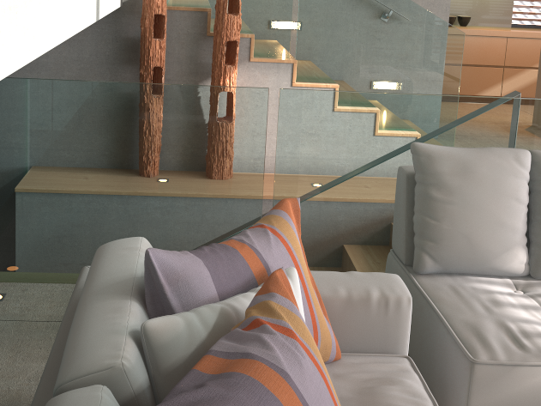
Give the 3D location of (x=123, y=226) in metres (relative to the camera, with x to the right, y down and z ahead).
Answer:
(-0.69, 0.11, 3.60)

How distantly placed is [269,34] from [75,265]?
2.56m

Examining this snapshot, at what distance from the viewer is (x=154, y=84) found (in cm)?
340

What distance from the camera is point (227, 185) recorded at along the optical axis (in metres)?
3.59

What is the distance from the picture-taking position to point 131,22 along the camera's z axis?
5269 mm

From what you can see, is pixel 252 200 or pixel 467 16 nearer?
pixel 252 200

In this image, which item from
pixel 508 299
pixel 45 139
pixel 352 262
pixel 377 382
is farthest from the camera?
pixel 352 262

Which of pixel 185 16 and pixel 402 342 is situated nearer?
pixel 402 342

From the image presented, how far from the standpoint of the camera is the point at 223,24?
16.9 ft

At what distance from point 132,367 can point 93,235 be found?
7.01 feet

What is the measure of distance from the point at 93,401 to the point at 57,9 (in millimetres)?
1742

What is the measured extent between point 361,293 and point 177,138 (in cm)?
144

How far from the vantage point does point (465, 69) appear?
9.16m

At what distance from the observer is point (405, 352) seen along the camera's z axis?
2.43m

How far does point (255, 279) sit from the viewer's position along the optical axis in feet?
6.56

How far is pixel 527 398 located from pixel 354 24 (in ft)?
11.9

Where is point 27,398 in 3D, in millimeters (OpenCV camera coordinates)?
(-855, 679, 2752)

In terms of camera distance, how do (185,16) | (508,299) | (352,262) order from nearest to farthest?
(508,299) < (352,262) < (185,16)

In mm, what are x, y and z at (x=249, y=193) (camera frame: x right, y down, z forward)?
(-98, -46, 3609)

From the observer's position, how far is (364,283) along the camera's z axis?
7.97 ft

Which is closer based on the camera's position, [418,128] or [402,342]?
[402,342]

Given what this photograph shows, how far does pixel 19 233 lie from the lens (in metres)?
3.56

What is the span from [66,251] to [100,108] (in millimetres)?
705
